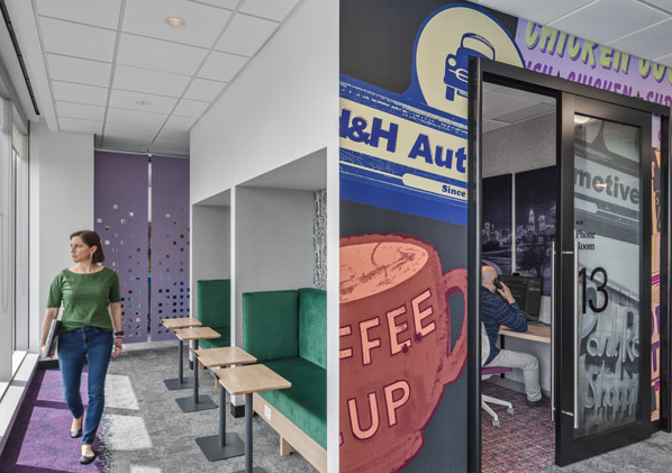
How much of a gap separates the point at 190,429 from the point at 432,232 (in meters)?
2.49

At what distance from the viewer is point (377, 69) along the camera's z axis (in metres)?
2.56

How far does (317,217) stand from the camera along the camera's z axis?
456cm

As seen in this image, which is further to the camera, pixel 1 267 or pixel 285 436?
pixel 1 267

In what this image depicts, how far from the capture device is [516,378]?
475cm

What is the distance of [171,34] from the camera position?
3.38m

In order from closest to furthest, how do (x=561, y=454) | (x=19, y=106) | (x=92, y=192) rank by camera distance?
(x=561, y=454) → (x=19, y=106) → (x=92, y=192)

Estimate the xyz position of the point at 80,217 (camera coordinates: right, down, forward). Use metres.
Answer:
(-3.43, -0.25, 6.22)

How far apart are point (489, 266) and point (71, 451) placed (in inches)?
154

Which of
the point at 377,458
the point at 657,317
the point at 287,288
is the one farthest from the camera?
the point at 287,288

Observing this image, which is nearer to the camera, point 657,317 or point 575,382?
point 575,382

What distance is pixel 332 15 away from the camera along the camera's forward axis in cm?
255

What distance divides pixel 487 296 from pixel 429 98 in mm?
2088

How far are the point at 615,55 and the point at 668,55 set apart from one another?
18.2 inches

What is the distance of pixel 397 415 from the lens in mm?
2535

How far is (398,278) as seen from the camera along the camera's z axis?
8.45 ft

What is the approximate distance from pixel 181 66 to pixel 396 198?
2480 mm

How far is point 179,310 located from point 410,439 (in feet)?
17.3

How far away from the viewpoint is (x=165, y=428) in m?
3.66

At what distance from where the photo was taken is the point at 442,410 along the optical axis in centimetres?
268

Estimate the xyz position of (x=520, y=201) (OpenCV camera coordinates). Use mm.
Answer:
(2008, -377, 5096)

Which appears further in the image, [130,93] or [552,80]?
[130,93]

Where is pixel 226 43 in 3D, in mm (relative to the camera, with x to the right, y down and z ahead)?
(-828, -1456, 3539)
